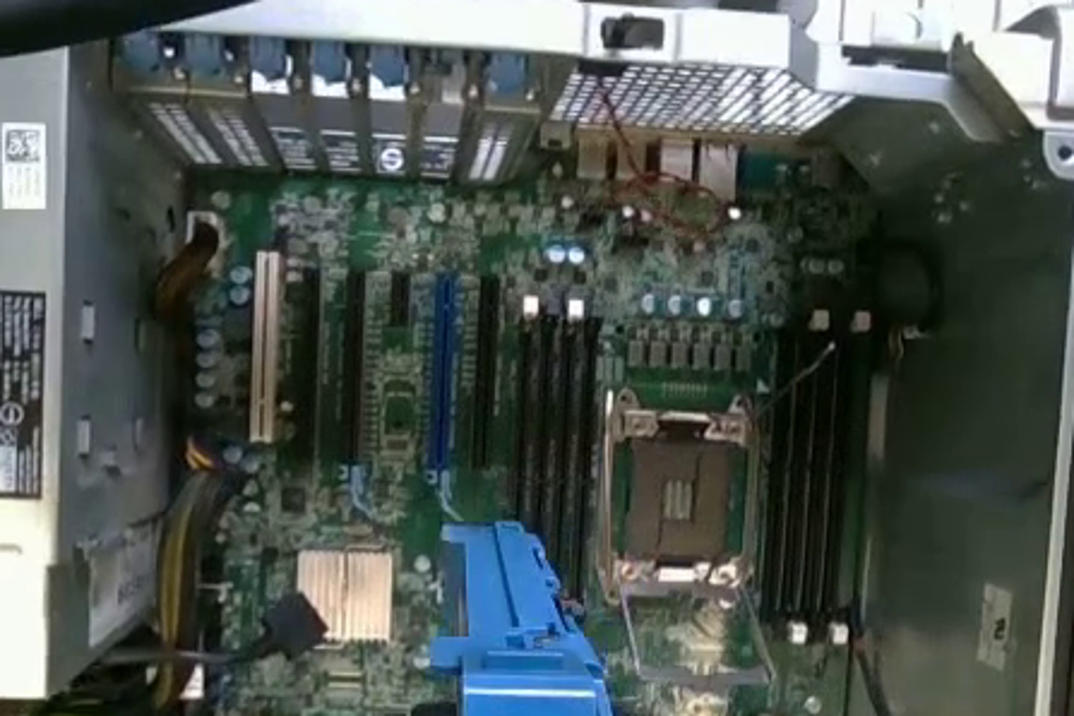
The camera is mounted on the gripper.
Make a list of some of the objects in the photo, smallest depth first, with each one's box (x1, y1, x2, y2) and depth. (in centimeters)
1. black RAM slot: [284, 267, 324, 464], 44.0 cm
2. black RAM slot: [471, 276, 502, 469], 44.0 cm
3. black RAM slot: [339, 269, 368, 466], 44.2 cm
4. black RAM slot: [526, 315, 560, 543], 44.7 cm
5. black RAM slot: [543, 322, 579, 562], 44.7 cm
6. black RAM slot: [557, 320, 601, 598], 45.0 cm
7. black RAM slot: [802, 341, 843, 620], 45.5 cm
8. CPU socket: [598, 389, 759, 598], 45.6 cm
9. black RAM slot: [788, 334, 827, 620], 45.6 cm
10. black RAM slot: [762, 332, 800, 620], 45.8 cm

